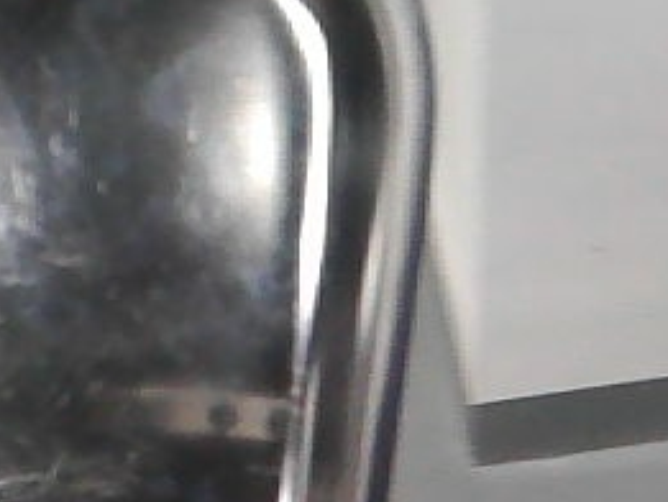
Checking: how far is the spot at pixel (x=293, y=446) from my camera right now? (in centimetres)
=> 15.3 cm.
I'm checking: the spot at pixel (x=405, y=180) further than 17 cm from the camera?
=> No.
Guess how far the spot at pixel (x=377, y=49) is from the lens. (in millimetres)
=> 133 mm.
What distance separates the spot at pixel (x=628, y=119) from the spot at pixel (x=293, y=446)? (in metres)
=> 0.896 m.
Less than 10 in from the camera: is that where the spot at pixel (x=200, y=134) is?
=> Yes.
